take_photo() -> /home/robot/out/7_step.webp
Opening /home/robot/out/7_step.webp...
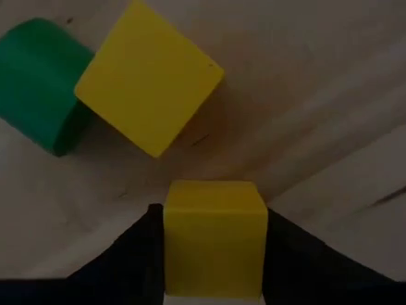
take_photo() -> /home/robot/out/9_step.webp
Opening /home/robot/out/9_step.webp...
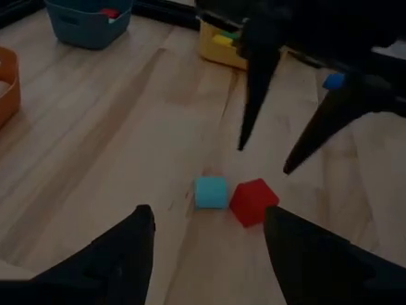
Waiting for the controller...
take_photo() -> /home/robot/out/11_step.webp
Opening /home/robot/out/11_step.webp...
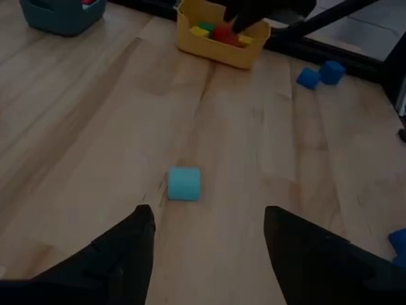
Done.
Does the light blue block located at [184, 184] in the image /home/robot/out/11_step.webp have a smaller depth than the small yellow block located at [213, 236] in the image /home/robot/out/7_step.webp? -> No.
